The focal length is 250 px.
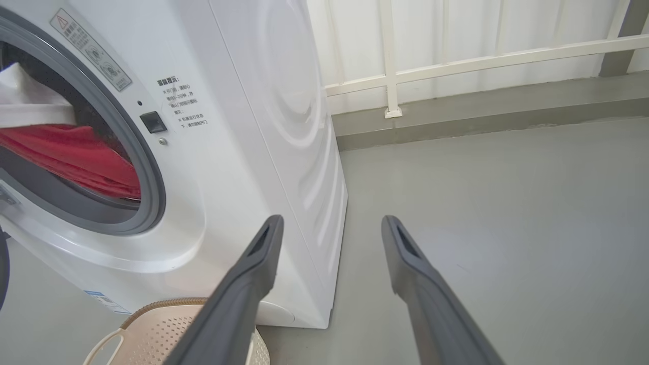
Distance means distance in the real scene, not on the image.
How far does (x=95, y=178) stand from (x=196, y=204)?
0.175 meters

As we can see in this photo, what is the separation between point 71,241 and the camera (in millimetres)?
470

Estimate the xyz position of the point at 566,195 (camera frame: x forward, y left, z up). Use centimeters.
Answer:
(65.6, -66.5, 2.1)

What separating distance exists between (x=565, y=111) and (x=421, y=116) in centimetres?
51.4

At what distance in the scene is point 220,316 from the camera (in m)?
0.064

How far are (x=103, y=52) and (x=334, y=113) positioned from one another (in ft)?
3.734

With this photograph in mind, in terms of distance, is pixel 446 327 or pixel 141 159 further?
pixel 141 159

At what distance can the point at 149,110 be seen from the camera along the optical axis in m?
0.264

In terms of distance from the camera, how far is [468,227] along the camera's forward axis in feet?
2.147

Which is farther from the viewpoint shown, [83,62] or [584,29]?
[584,29]

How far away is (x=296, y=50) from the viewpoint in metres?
0.444

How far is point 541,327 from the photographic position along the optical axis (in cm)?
43.9

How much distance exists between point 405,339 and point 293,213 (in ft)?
1.117

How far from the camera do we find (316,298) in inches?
17.78

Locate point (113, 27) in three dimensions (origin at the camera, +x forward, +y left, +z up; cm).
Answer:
(19.7, 17.4, 14.6)

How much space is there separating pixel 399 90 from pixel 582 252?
978mm

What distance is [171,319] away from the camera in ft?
1.721

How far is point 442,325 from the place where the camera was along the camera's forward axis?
0.063 metres

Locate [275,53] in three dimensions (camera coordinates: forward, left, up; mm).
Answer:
(351, 68, 212)

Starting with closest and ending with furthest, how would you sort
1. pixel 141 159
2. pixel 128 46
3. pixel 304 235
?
pixel 128 46 < pixel 141 159 < pixel 304 235

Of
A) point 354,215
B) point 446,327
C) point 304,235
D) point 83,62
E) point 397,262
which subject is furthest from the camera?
point 354,215

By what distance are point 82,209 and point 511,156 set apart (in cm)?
116.7
